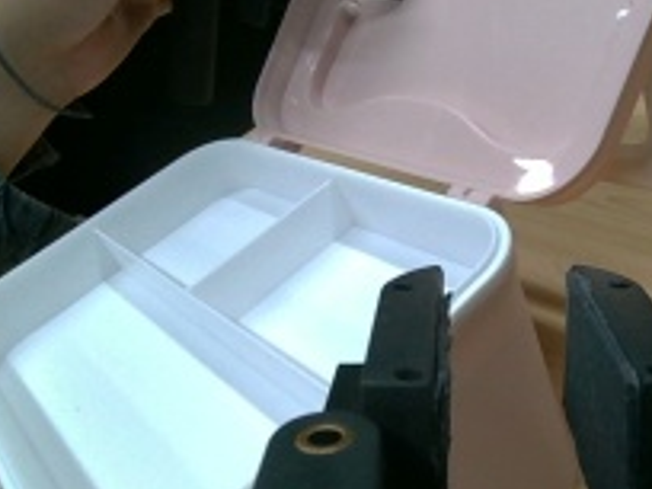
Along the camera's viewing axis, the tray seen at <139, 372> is 11.2 inches out.
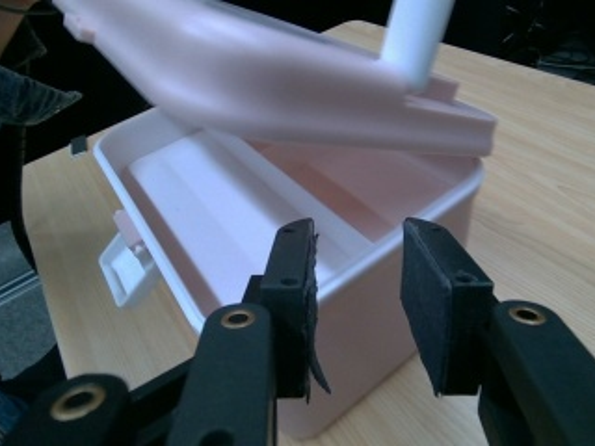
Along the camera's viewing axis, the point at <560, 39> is 68.2 inches out.
